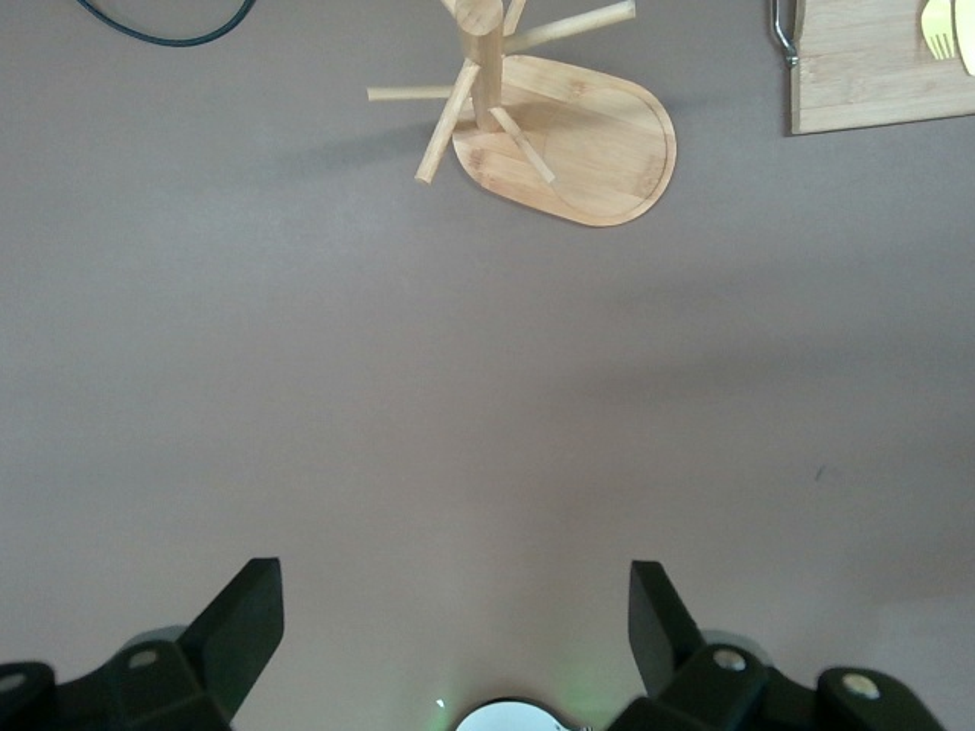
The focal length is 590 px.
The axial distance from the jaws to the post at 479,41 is 16.5 cm.
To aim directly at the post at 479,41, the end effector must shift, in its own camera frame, up.
